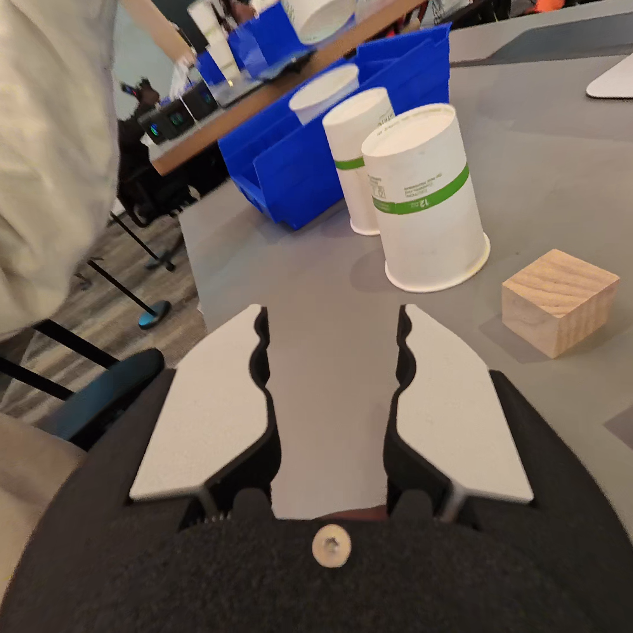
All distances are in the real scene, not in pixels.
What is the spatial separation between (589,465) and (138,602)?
0.184m

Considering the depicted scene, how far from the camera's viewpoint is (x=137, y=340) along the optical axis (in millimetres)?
2082

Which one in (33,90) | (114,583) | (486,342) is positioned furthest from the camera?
(33,90)

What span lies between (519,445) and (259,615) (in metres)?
0.059

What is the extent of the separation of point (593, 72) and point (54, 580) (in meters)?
0.580

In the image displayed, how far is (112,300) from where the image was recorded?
275.8 centimetres

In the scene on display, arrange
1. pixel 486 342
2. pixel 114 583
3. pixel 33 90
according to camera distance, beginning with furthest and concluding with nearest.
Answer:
pixel 33 90
pixel 486 342
pixel 114 583

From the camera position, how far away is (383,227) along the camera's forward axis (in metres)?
0.244

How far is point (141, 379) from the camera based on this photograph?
437 millimetres

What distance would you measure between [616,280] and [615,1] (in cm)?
61.1

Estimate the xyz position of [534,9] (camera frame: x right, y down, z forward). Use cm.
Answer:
(139.6, -195.0, 198.7)

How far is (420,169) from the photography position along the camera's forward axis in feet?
0.640

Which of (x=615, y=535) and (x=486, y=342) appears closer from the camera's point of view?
(x=615, y=535)

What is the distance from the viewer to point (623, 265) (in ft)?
0.633

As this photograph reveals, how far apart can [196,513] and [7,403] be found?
3186 mm

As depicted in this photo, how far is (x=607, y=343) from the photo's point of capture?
0.550 feet

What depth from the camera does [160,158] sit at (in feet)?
2.284

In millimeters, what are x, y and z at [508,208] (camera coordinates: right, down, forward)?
(175, -98, 276)

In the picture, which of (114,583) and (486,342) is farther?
(486,342)

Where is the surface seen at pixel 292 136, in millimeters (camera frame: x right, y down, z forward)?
(-24, -196, 353)

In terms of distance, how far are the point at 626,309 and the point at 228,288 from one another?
1.241 feet

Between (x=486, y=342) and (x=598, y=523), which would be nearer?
(x=598, y=523)

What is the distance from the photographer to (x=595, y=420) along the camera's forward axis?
14.8cm
